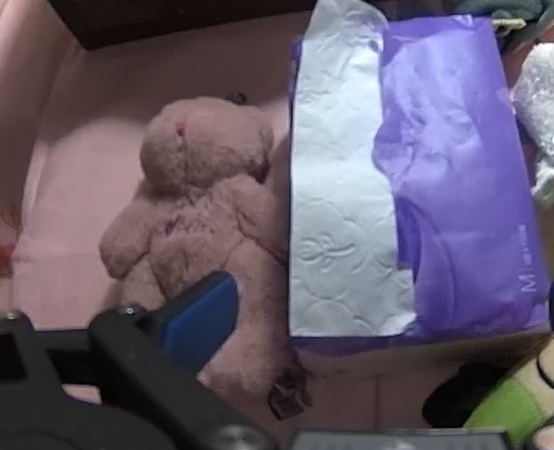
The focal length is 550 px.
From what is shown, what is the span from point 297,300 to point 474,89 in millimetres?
117

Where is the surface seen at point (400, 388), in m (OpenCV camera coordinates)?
(0.053, 0.076, 0.239)

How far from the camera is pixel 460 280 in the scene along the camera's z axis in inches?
7.37

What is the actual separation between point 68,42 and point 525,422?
422 mm

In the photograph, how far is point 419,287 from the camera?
0.625 feet

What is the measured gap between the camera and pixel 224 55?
351mm

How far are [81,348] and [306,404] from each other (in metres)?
0.17

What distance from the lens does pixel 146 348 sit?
0.09m

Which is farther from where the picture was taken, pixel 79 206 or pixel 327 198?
pixel 79 206

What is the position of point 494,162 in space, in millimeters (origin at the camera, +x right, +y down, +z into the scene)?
(85, -24, 204)

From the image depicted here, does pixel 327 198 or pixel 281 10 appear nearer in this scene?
pixel 327 198

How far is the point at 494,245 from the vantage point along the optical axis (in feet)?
0.62

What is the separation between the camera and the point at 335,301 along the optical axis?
19.0cm

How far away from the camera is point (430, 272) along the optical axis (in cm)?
19.0

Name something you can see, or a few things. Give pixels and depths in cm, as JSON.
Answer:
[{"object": "pink bedsheet", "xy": [88, 98], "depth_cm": 37.2}, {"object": "purple tissue pack", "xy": [423, 172], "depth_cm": 20.5}]

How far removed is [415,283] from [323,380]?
84 millimetres

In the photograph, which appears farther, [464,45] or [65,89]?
[65,89]

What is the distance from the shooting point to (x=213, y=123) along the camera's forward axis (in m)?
0.26
